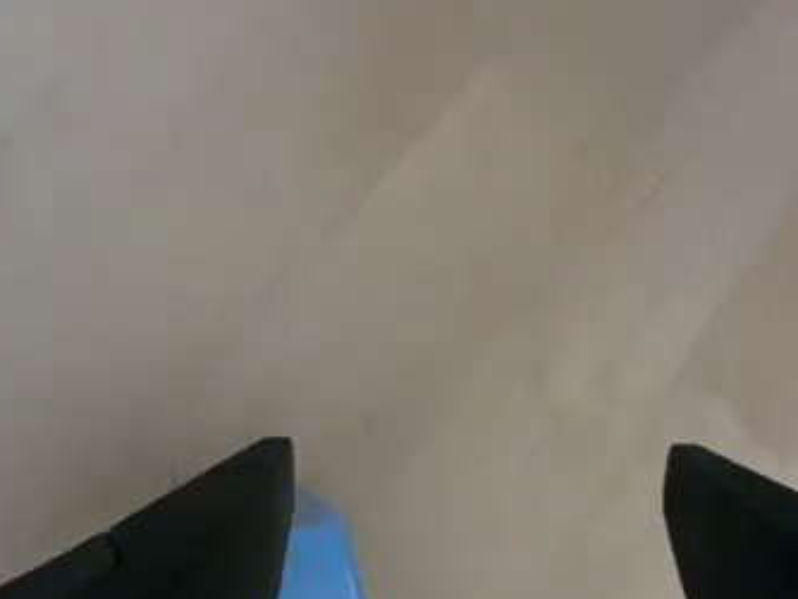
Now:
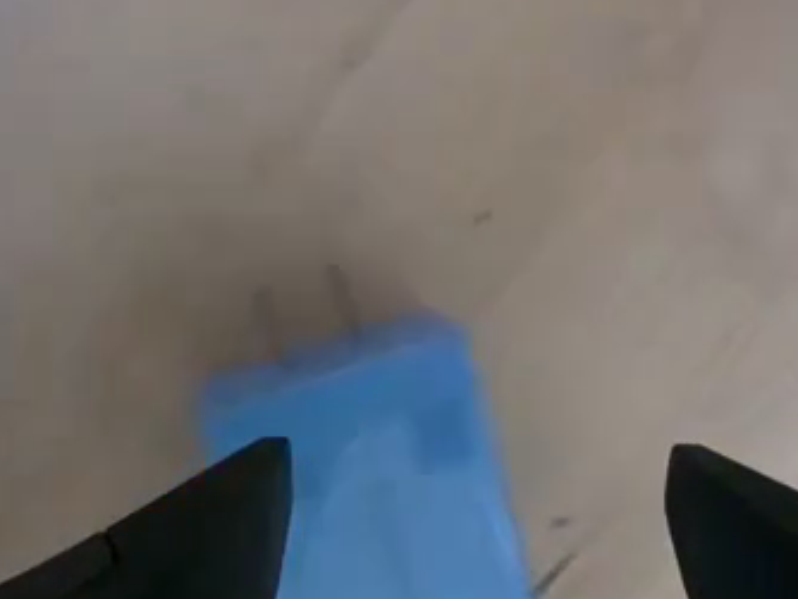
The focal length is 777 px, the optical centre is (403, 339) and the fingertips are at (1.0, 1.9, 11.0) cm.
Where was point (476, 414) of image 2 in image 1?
[356, 586]
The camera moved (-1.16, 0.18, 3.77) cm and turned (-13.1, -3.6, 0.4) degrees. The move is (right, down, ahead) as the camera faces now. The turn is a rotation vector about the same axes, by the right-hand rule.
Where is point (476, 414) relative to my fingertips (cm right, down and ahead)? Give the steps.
In image 1: (356, 586)
Lens distortion: small
Without the rotation = (356, 586) rotated by (13.1, 3.6, -0.4) degrees = (407, 400)
Disparity in x = 407 - 476 = -69 px
Pixels from centre = 407 - 403 = 4 px
Depth = (focal length × move right - pixels from centre × move ahead) / disparity = (777 × (-1.16) - 4 × 3.77) / (-69) = (-901.32 - 15.08) / (-69) = -916.4 / (-69) = 13.3 cm
Right of the camera = (x - centre x) × depth / focal length = (476 - 403) × 13.3 / 777 = 1.2 cm
Down from the camera = (y - centre y) × depth / focal length = (414 - 339) × 13.3 / 777 = 1.3 cm
From the fingertips = (right, down, depth) - fingertips = (1.2, 1.3, 13.3) - (1.0, 1.9, 11.0) = (0.2, -0.6, 2.3) cm
If I closed now, would that point be between the fingertips? no
